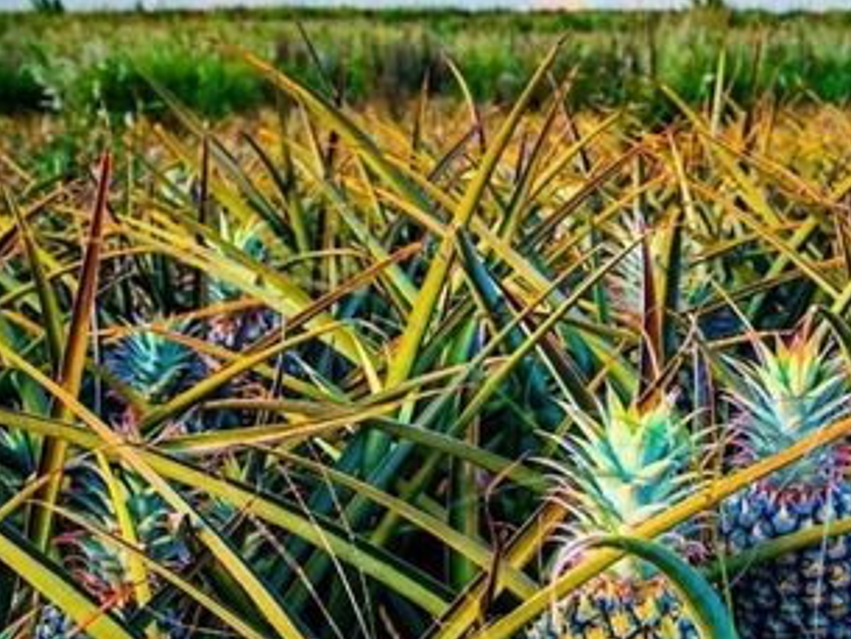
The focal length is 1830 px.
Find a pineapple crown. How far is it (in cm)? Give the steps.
Pixel: (791, 400)
Edge pixels: (785, 470), (807, 330)
Size in pixels = √((807 - 785)² + (470 - 330)²) = 142 px
Real size ≈ 9.5 cm
Distance = focal length · real size / size in pixels = 1830 · 9.5 / 142 = 122.4 cm
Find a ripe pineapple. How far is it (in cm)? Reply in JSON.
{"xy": [623, 637], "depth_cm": 121.6}
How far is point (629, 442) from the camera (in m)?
1.217
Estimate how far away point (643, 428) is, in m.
1.217
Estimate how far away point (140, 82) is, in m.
1.681
